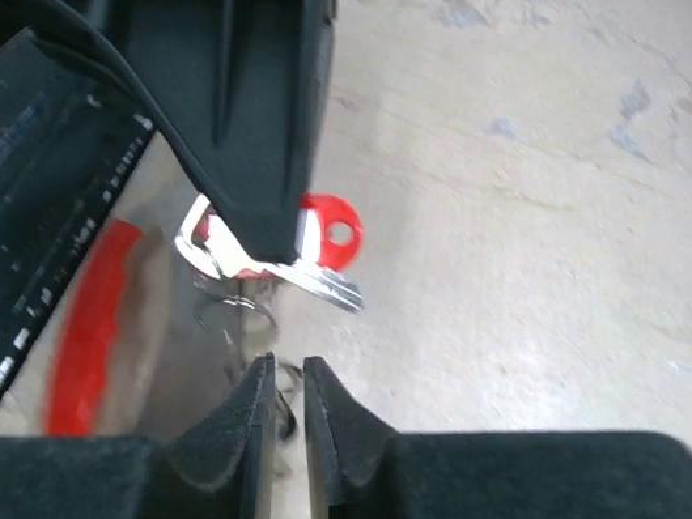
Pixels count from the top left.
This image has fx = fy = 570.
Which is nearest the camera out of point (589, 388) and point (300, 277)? point (300, 277)
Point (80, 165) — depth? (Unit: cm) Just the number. 26.6
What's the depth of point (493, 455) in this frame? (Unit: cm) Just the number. 3.5
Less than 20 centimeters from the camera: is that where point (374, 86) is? No.
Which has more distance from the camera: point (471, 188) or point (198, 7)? point (471, 188)
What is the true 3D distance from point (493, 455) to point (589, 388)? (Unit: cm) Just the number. 22.5
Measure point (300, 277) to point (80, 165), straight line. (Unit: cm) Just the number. 17.2
